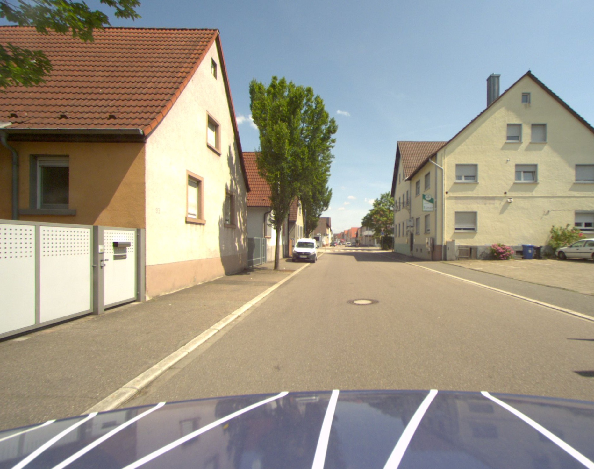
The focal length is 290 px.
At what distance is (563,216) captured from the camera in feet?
61.3

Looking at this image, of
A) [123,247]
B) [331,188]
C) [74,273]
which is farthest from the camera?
[331,188]

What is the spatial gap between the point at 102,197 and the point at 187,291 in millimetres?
3476

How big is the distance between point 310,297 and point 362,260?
50.0 ft

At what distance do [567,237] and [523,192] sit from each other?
4.24m

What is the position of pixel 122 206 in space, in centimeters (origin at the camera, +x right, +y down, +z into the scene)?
(-409, -65, 764)

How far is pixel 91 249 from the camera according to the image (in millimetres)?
6191

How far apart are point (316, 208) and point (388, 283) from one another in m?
15.6

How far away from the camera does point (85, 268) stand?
20.0 ft

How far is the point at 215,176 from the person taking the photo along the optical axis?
11.7 metres

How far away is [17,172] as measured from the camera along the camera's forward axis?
7969mm

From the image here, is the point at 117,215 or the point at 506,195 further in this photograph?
the point at 506,195

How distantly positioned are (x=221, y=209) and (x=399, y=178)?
30242 mm

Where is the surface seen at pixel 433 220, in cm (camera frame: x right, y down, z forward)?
(1071, -111, 2137)

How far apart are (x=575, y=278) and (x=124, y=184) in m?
15.9

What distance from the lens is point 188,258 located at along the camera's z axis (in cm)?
964

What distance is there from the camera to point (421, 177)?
25.0 m

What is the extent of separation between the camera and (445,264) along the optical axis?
59.6 ft

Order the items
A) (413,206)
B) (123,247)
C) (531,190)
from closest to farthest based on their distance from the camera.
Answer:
(123,247), (531,190), (413,206)

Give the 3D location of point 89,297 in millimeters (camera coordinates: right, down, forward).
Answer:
(-3904, 1227, 6155)

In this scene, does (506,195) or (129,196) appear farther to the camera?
(506,195)

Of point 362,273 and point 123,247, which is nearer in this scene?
point 123,247

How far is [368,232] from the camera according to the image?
7753cm
